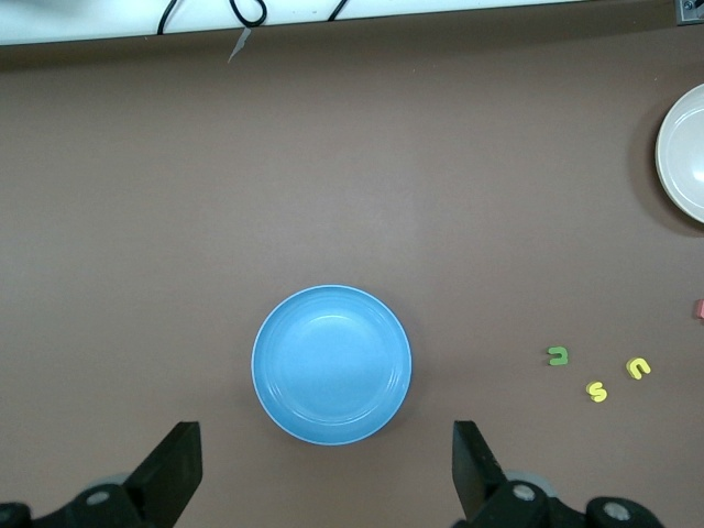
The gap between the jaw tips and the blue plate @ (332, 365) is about 38.8cm.
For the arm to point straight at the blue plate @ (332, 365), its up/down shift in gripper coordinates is 9.5cm down.
